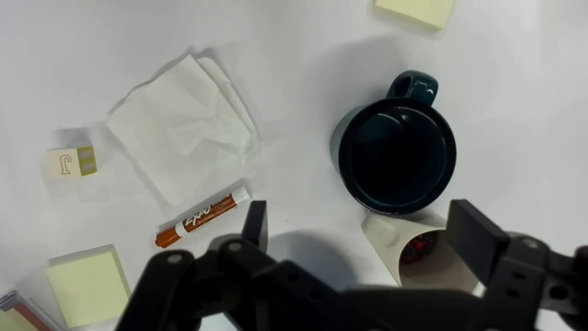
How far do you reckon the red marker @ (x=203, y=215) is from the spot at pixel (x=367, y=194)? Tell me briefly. 7.5 inches or so.
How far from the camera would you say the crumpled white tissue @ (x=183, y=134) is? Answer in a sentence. That's 14.5 inches.
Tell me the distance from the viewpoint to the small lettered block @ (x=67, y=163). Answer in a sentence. The camera is 13.7 inches from the small lettered block @ (x=67, y=163).
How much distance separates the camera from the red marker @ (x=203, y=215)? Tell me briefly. Close to 15.1 inches.
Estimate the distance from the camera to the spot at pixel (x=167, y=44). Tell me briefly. About 14.0 inches.
